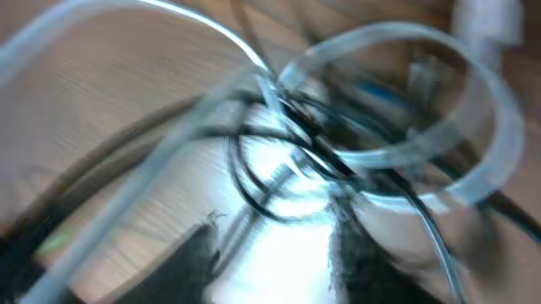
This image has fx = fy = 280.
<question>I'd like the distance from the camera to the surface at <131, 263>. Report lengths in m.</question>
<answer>0.277 m</answer>
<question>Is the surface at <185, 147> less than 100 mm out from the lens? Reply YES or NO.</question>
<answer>NO</answer>
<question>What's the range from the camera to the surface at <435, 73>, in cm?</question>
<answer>12.2 cm</answer>
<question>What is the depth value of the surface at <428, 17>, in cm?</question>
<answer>11.6 cm</answer>
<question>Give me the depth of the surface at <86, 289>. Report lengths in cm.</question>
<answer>33.7 cm</answer>
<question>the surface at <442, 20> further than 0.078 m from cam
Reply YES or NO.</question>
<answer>YES</answer>
